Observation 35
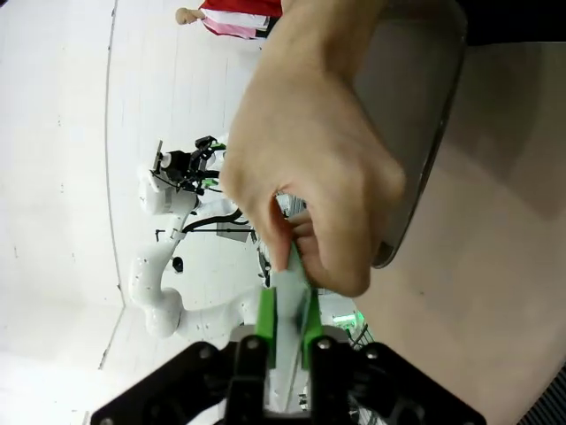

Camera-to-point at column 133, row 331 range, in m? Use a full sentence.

Seen from the camera, the point at column 133, row 331 lies at a depth of 3.09m.

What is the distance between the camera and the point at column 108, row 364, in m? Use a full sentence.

From the lens, the point at column 108, row 364 is about 2.57m away.

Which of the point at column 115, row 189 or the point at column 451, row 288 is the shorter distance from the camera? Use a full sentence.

Between the point at column 451, row 288 and the point at column 115, row 189, the nearer to the camera turns out to be the point at column 451, row 288.

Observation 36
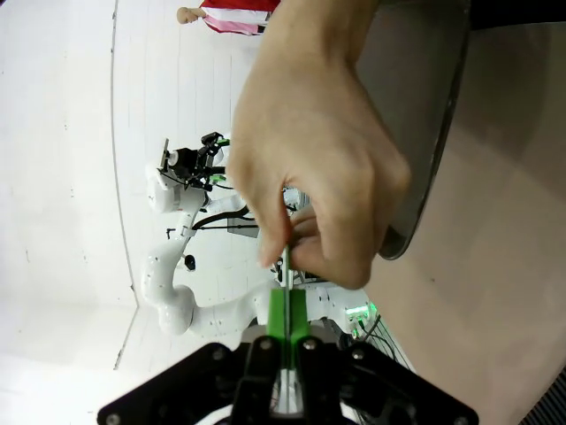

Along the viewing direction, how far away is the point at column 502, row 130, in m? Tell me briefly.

The point at column 502, row 130 sits 0.33m from the camera.

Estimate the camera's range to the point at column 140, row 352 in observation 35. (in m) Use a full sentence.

Looking through the camera, the point at column 140, row 352 in observation 35 is about 2.82m away.

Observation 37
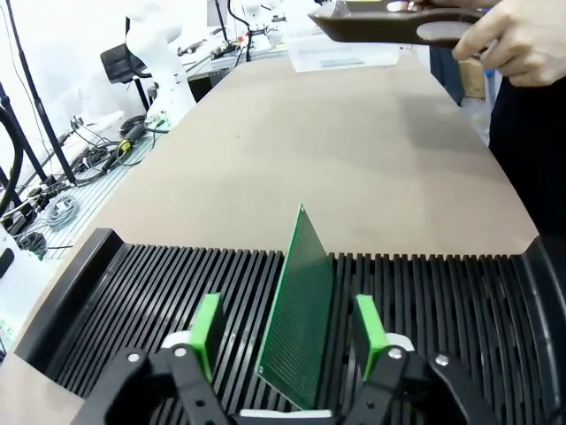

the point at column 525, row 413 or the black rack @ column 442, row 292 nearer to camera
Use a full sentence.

Between the point at column 525, row 413 and the black rack @ column 442, row 292, the one that comes first in depth is the point at column 525, row 413.

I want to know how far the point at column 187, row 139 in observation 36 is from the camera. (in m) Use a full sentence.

In camera coordinates, the point at column 187, row 139 in observation 36 has a depth of 2.95m.

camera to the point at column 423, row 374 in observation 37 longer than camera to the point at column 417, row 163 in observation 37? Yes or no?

no

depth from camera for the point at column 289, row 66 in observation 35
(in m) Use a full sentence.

Judging by eye, the point at column 289, row 66 in observation 35 is 0.16m from the camera.

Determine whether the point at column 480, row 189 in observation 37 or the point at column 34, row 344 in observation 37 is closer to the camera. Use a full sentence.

Weighing the point at column 480, row 189 in observation 37 against the point at column 34, row 344 in observation 37 for camera distance, the nearer is the point at column 34, row 344 in observation 37.

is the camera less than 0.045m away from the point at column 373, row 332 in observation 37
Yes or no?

no

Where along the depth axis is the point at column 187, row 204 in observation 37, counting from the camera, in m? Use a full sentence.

The range from the camera to the point at column 187, row 204 in observation 37 is 0.42m.

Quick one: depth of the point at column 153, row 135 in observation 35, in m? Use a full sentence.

The range from the camera to the point at column 153, row 135 in observation 35 is 2.86m.

